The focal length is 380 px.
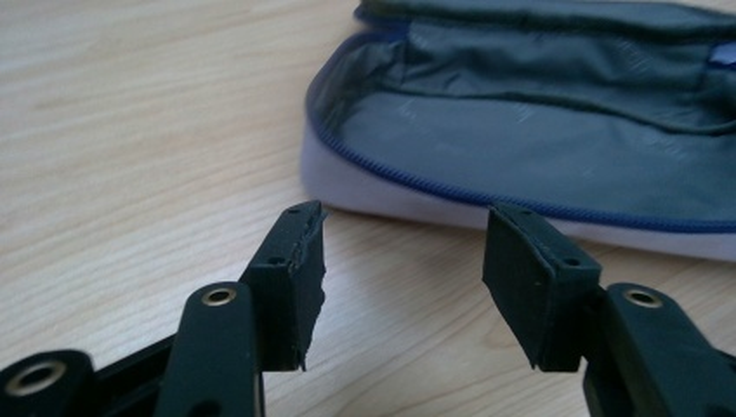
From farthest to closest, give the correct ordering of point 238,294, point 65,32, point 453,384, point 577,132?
point 65,32
point 577,132
point 453,384
point 238,294

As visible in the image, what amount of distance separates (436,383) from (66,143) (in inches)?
8.83

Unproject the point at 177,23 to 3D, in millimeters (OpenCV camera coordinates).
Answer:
(-141, -137, 276)

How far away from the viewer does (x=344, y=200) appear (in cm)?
15.8

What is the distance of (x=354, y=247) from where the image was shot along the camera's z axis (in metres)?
0.16

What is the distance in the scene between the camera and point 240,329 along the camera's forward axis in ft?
0.20

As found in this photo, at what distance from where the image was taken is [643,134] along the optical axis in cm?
19.0

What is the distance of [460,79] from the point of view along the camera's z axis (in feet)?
0.70

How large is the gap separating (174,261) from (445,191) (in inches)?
4.65

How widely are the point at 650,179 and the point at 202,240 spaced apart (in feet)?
0.67

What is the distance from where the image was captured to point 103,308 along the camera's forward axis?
149 millimetres

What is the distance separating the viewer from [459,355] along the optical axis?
13.6 centimetres

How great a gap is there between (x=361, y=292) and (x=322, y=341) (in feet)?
0.08

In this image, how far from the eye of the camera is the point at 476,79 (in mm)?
213

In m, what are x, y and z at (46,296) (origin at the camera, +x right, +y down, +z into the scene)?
(-0.131, 0.035, 0.152)

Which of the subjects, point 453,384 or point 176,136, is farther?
point 176,136

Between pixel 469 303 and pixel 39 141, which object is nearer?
pixel 469 303
